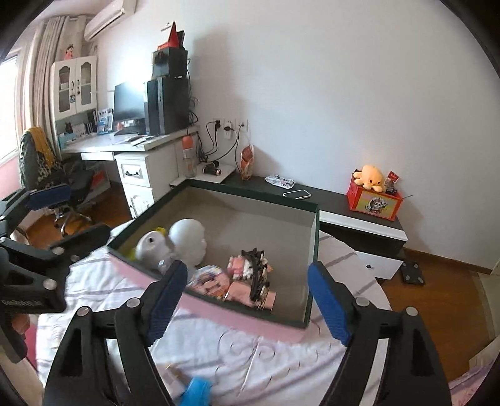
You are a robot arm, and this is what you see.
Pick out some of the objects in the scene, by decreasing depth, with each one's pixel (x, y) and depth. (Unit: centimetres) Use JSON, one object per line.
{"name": "red box", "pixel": [99, 176], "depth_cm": 178.8}
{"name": "computer monitor", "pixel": [129, 105], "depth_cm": 114.8}
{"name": "clear bottle", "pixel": [189, 158], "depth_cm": 111.0}
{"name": "black computer tower", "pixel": [173, 93], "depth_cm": 94.2}
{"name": "red box", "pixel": [382, 205], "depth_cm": 91.1}
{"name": "orange octopus plush toy", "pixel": [370, 177], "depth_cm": 88.4}
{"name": "pink and green box", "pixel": [234, 220], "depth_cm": 36.8}
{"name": "white round figurine", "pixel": [187, 235], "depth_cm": 24.6}
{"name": "white round figurine", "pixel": [152, 248], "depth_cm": 23.2}
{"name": "blue plastic object", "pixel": [334, 314], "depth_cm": 7.2}

